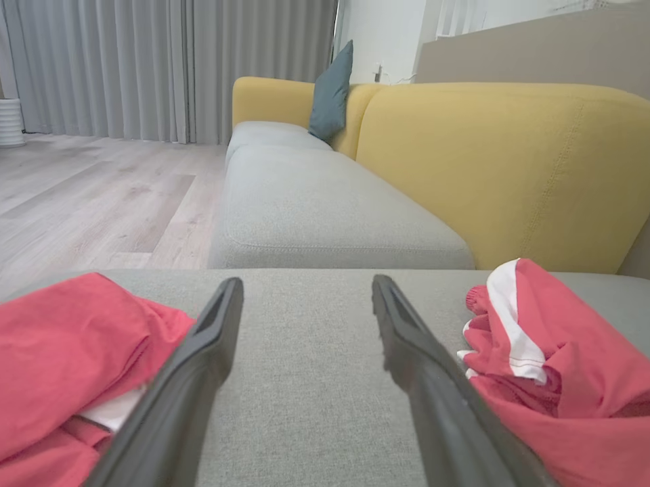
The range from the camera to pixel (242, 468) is 0.198m.
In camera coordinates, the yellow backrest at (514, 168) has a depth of 0.692m.
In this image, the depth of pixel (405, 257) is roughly 0.672m.
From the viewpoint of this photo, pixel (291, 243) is 0.624m away.
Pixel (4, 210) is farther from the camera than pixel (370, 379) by 1.095m.
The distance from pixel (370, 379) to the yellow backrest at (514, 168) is 0.602m.
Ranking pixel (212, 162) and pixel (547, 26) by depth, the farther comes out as pixel (212, 162).
